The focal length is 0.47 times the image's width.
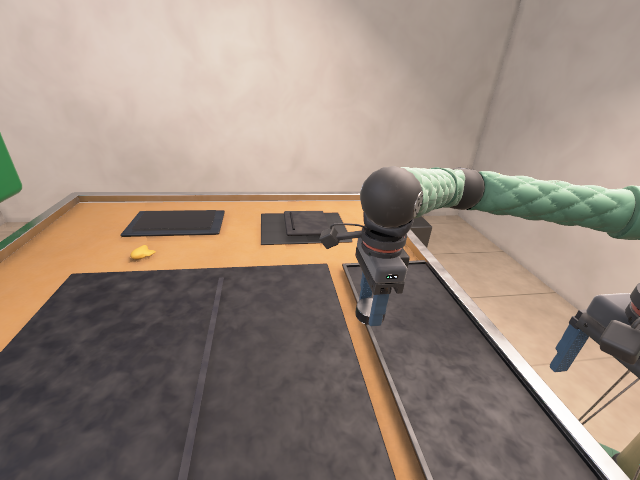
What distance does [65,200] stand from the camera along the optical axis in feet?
4.478

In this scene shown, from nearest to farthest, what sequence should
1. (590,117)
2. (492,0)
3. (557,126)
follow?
(590,117) < (557,126) < (492,0)

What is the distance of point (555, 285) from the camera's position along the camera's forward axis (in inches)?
94.46

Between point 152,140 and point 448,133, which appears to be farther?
point 448,133

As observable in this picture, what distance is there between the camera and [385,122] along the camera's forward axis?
296.3 cm

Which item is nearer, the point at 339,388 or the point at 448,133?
the point at 339,388

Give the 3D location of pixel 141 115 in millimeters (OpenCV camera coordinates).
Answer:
(-1486, -1037, 2621)

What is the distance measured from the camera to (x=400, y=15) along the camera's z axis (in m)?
2.562

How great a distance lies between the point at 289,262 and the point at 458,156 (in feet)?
9.192

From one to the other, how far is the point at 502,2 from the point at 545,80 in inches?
31.71

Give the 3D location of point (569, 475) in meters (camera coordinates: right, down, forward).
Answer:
(0.430, 0.406, 0.543)

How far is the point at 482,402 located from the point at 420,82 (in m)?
2.860

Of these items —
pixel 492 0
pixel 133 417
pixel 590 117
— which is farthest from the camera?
pixel 492 0

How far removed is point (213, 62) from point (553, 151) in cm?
273.0

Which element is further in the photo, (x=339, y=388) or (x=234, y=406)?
(x=339, y=388)

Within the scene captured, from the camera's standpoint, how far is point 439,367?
0.726 meters

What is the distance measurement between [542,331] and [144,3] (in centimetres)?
355.2

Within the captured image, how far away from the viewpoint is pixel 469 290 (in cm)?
235.7

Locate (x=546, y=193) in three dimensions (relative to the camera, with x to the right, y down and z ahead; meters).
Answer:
(0.564, -0.116, 0.784)

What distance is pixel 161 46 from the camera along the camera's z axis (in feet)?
7.928

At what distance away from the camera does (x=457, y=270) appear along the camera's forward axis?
2588mm

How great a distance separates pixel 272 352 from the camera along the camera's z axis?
0.743 meters

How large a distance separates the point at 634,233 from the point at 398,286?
70.5 centimetres
